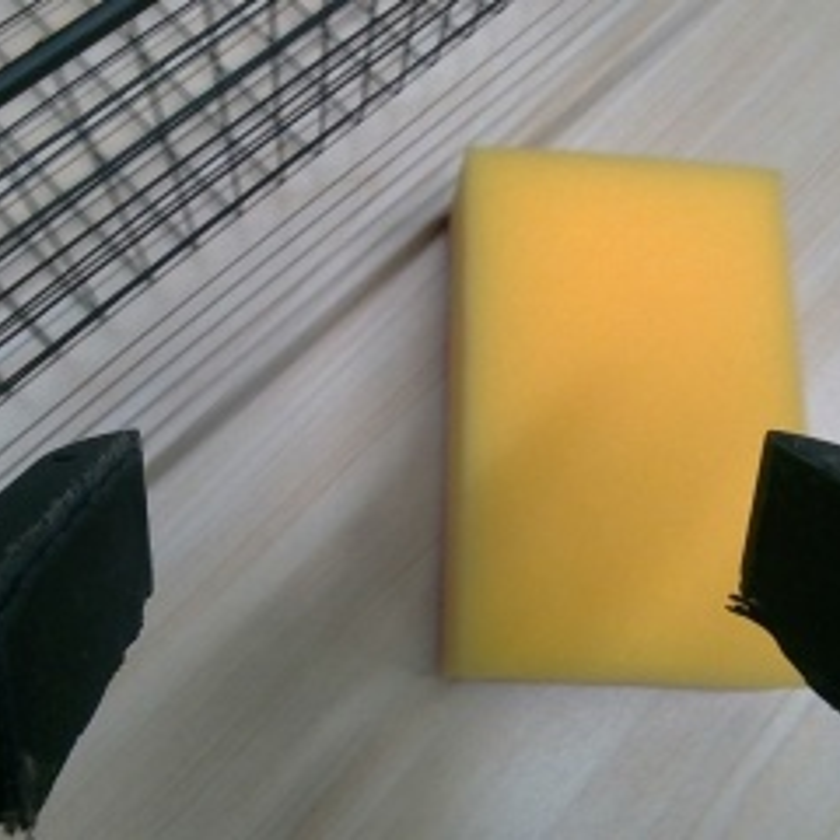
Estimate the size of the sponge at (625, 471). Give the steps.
True size ≈ 10.8 cm
Opposite edges: (620, 681), (634, 160)
Size in the image = √((634 − 620)² + (681 − 160)²) = 521 px
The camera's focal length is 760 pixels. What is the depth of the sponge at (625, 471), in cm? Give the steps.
Distance = focal length × true size ÷ size in the image = 760 × 10.8 ÷ 521 = 15.8 cm
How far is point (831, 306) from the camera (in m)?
0.193
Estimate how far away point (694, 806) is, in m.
0.162
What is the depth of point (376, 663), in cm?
16.3
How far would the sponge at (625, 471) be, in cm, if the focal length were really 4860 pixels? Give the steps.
Distance = focal length × true size ÷ size in the image = 4860 × 10.8 ÷ 521 = 100.7 cm
